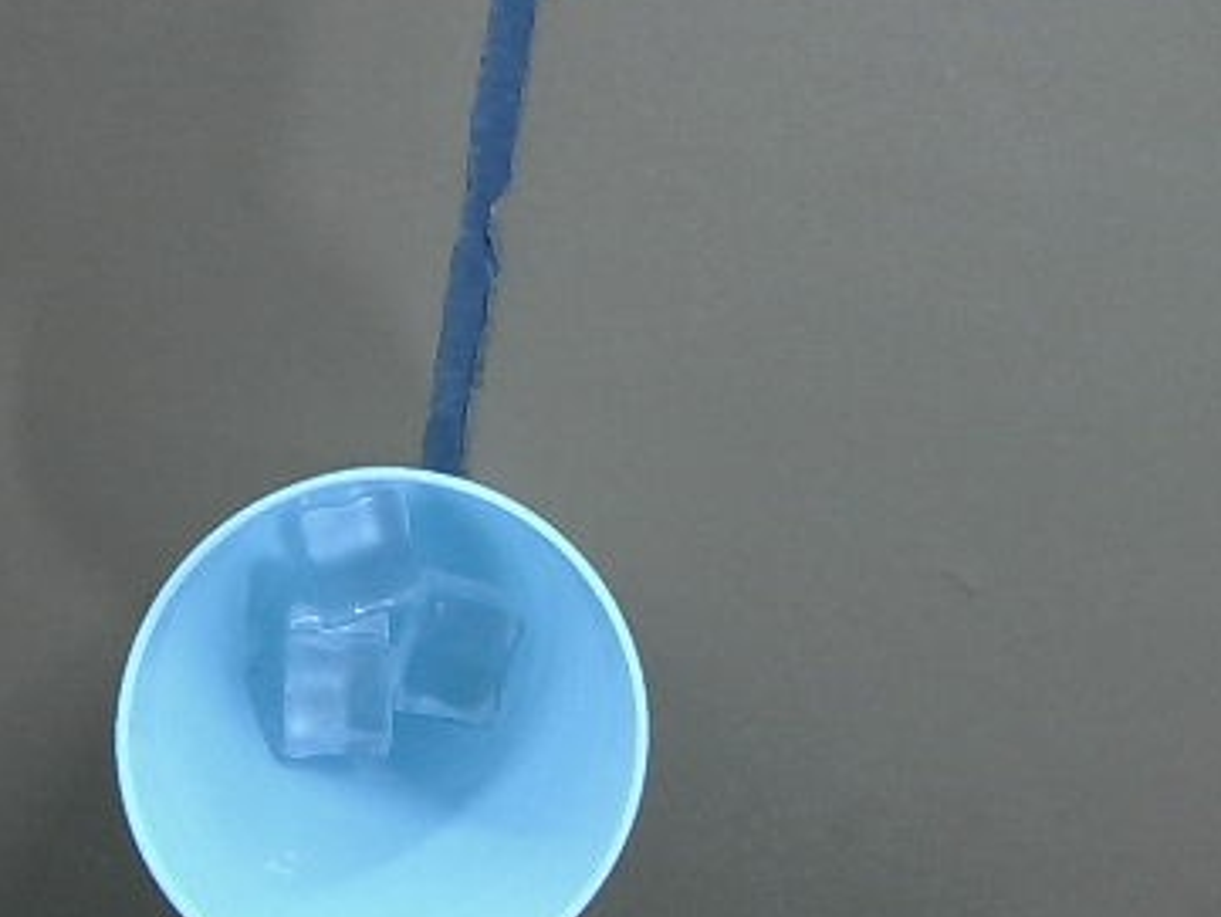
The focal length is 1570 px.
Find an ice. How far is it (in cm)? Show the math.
Position in the image: (461, 637)
Edge pixels: (438, 716), (476, 582)
Apparent size = √((476 − 438)² + (716 − 582)²) = 139 px
True size ≈ 2.7 cm
Depth = focal length × true size ÷ apparent size = 1570 × 2.7 ÷ 139 = 30.5 cm
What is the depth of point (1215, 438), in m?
0.322
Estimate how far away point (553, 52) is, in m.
0.317
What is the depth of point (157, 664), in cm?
24.1
